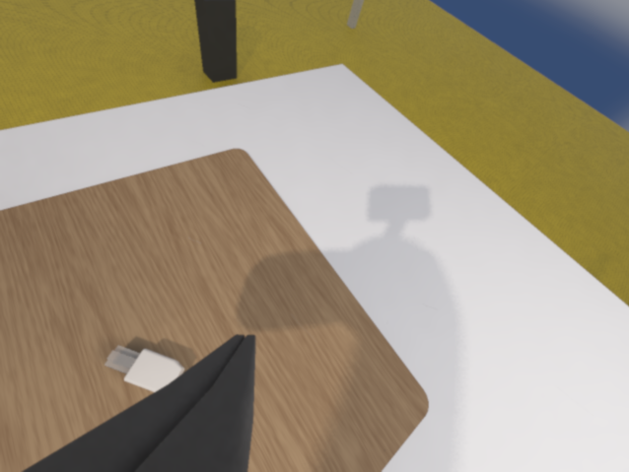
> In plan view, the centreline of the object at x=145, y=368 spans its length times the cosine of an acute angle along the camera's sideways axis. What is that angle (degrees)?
18 degrees.
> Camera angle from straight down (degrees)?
34 degrees.
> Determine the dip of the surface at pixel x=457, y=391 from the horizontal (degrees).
0 degrees.
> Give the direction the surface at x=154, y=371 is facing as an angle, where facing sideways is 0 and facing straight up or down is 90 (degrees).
90 degrees.
